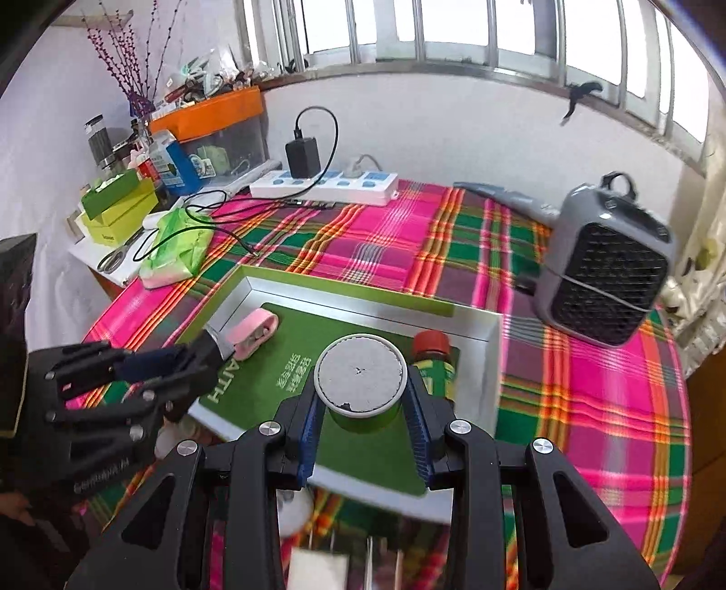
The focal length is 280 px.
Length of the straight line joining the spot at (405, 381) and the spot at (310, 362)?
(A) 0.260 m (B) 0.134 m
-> (B)
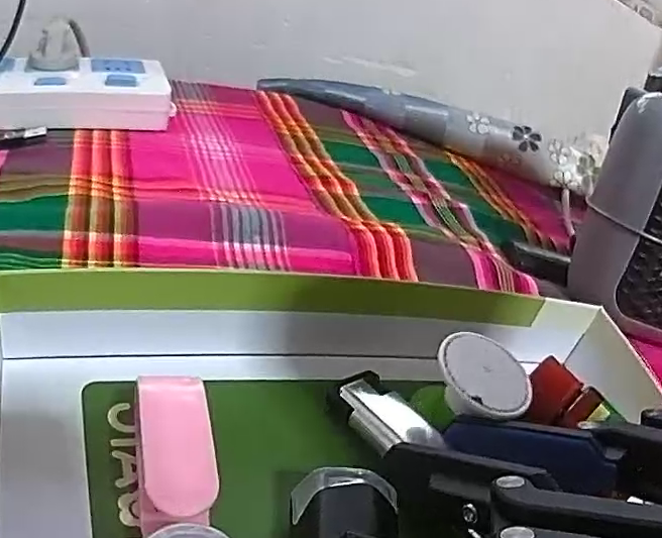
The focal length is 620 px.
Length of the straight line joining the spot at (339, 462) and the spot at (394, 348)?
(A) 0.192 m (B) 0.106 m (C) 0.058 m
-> (C)
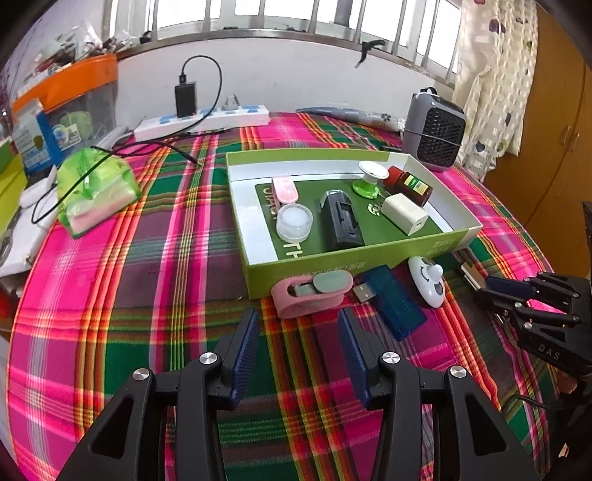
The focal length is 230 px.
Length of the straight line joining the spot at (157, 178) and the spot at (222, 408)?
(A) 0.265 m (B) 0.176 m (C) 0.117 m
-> (A)
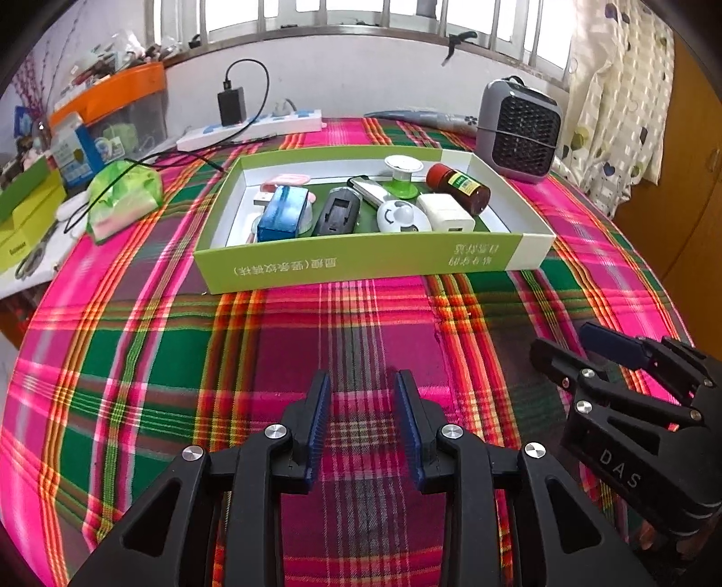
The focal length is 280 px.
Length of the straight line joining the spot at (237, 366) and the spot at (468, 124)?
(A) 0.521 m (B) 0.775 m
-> (A)
